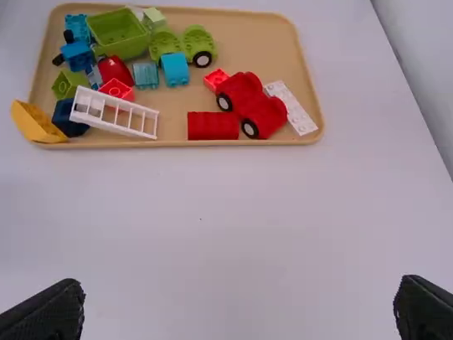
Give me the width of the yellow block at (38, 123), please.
Looks like 0.034 m.
